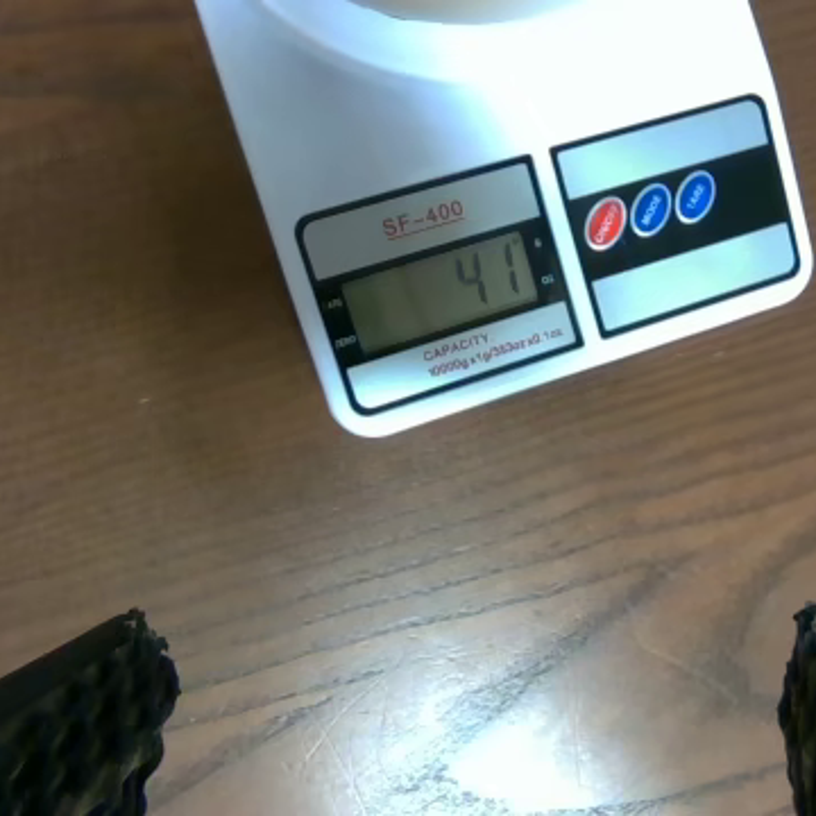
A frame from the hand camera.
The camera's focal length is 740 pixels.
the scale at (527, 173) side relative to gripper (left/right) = right
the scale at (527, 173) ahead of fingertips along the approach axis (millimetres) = 141
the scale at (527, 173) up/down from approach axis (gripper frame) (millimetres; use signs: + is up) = 41
